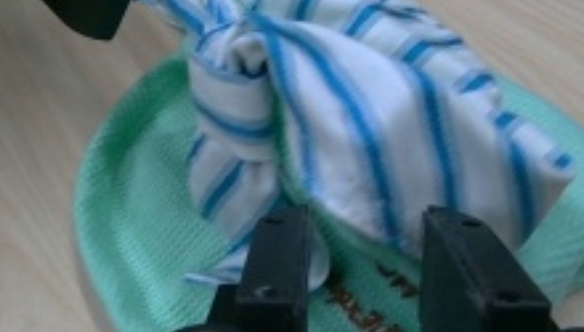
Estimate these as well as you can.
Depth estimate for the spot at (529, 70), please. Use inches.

8.5 inches.

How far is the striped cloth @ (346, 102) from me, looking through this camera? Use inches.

4.7 inches.

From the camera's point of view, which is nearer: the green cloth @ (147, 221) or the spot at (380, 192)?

The spot at (380, 192).

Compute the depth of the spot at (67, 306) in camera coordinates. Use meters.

0.174 meters.

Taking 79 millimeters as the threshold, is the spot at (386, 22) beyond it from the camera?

Yes.

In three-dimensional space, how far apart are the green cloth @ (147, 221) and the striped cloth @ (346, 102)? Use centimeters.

9.5 centimeters.

